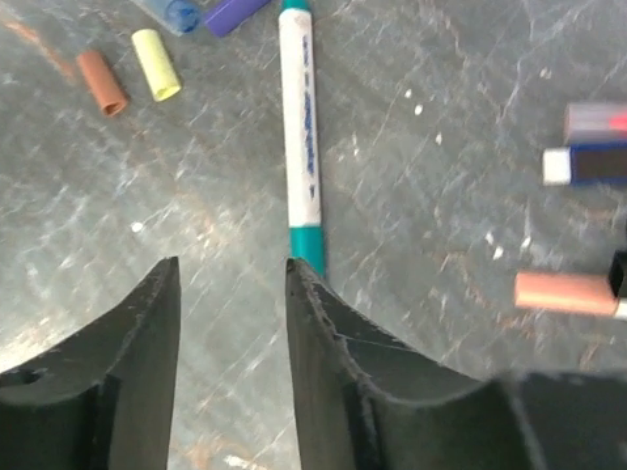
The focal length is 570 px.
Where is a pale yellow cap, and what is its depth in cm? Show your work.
Pixel: (155, 63)
Endpoints: (141, 31), (169, 96)
Apparent size = sqrt((169 - 141)^2 + (96 - 31)^2) = 71 px
Actual size: about 3.2 cm
Depth = focal length * actual size / apparent size = 570 * 3.2 / 71 = 25.7 cm
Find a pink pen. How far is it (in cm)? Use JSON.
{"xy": [598, 122], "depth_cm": 18.7}
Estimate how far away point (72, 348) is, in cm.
8.7
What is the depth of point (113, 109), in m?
0.263
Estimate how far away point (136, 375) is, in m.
0.082
